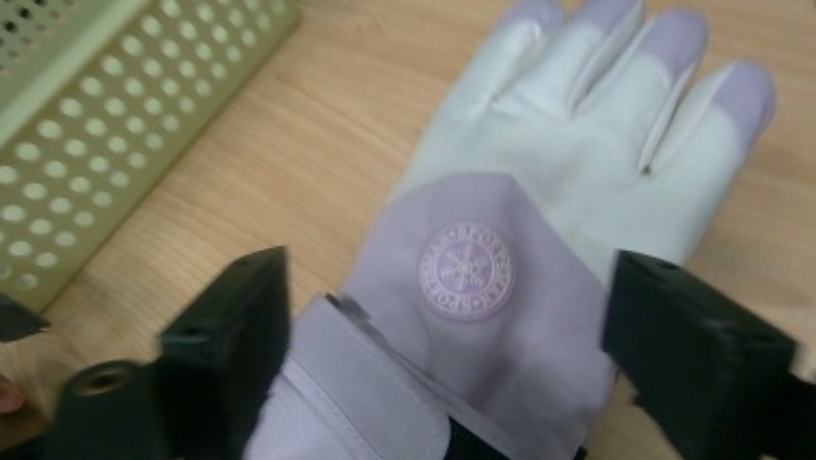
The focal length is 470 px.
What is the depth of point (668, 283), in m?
0.081
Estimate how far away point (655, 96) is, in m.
0.151
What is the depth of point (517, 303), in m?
0.135
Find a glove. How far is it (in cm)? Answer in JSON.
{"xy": [484, 247], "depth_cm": 13.7}
